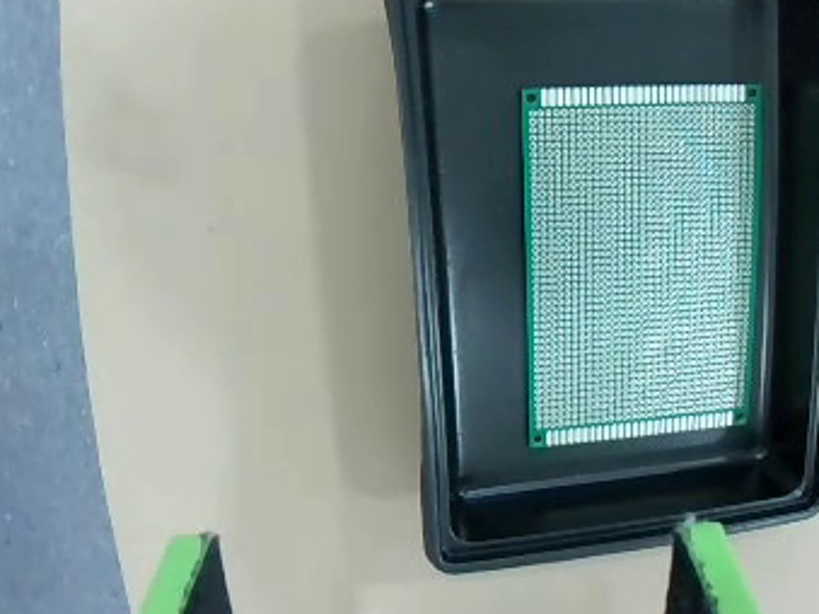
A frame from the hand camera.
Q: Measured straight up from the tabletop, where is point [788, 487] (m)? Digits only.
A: 0.027
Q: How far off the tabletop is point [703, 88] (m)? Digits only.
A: 0.000
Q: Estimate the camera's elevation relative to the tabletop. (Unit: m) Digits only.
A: 0.266
